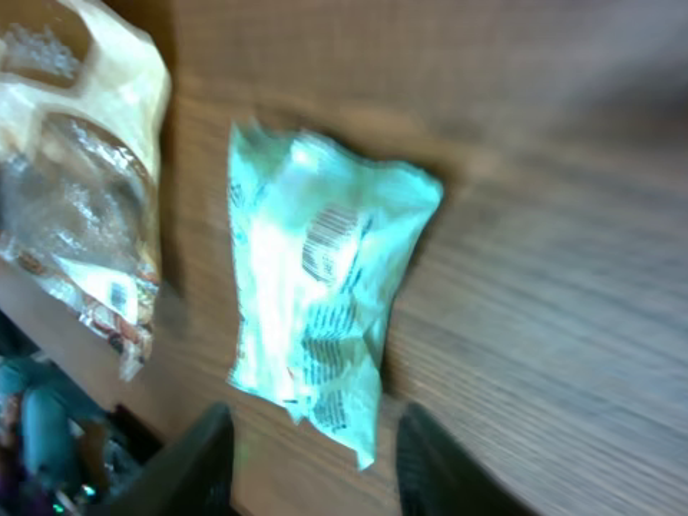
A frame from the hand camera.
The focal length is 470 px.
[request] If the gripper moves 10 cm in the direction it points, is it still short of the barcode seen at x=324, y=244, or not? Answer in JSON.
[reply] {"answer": false}
